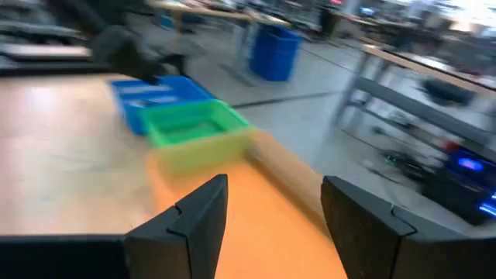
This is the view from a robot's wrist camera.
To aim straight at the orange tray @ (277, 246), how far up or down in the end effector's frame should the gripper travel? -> down by 173 millimetres
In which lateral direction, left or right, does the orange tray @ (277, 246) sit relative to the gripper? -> right
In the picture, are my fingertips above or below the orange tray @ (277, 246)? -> above
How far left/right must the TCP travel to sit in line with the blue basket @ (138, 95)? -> left by 225 millimetres
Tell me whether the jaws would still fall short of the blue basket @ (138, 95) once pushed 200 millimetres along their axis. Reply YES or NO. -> YES
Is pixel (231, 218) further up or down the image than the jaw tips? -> down
